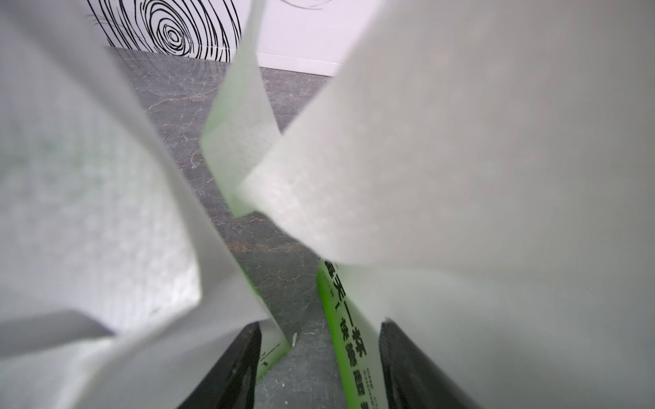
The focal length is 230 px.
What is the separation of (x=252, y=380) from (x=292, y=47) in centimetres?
47.7

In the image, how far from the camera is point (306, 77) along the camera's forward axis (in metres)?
0.41

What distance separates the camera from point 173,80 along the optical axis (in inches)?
15.58

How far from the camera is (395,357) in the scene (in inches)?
3.09

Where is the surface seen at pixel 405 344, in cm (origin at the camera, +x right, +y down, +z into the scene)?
(2.9, 4.5, 7.9)

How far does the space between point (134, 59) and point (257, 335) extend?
0.57m

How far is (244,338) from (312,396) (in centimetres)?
12.7

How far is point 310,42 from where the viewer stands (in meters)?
0.41

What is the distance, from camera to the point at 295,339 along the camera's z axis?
7.22 inches

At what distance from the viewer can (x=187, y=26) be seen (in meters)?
0.45

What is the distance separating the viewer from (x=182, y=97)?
36.7 cm

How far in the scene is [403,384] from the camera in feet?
0.24

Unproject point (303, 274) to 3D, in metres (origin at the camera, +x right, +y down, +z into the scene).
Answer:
(-0.016, 0.061, 0.213)

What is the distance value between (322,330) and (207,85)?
398 mm

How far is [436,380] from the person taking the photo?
0.07 meters

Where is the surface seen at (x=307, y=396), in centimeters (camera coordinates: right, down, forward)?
(-1.0, 12.9, 16.4)
